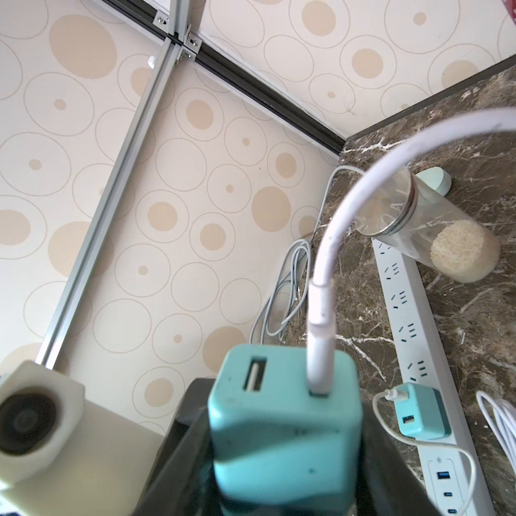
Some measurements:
Should a gripper that must stay clear of the teal plug block seen at <285, 436> avoid moving right from the white power strip, as seen by the camera? No.
On the horizontal interval spanning the centers of the teal plug block seen at <285, 436> and the white power strip, which end, left or right, is the white power strip at? Right.
Suppose a depth sensor's output is colored so far things are bright and near things are dark. Which of the teal plug block seen at <285, 436> or the white power strip shows up darker? The teal plug block.
Suppose the teal plug block seen at <285, 436> and the white power strip were aligned directly in front of the lens, one behind the other. Which would be hidden, the white power strip or the teal plug block seen at <285, 436>? The white power strip.
